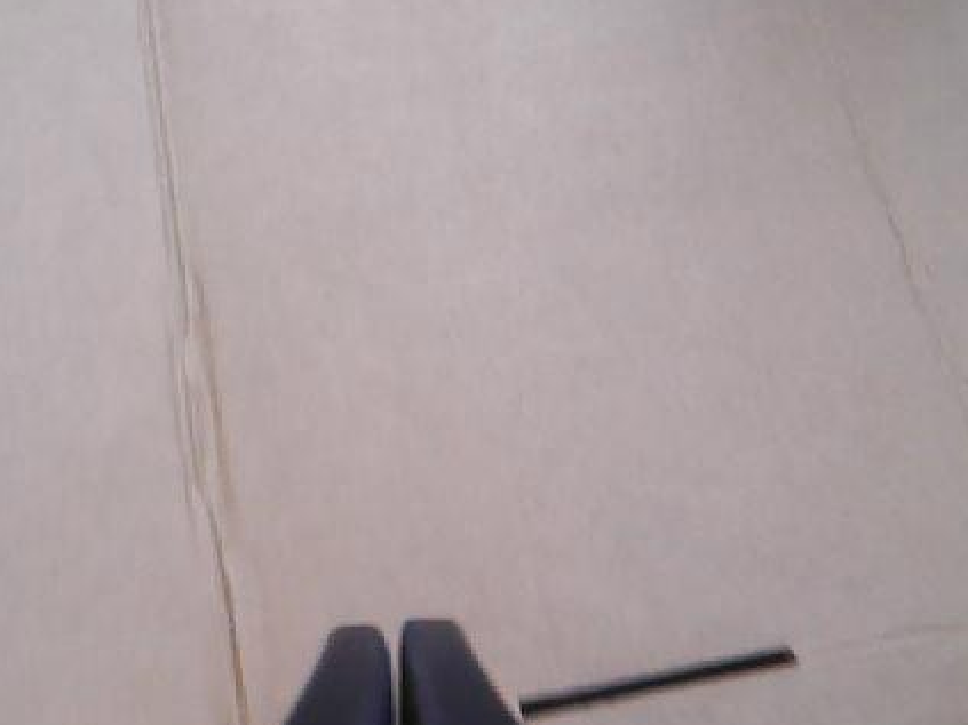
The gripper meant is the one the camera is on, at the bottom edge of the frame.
1. From the camera, how far is the board at (x=575, y=264)?
314 millimeters
2. Tell me which way, left or right, the TCP should go for the board at (x=575, y=264).
Right
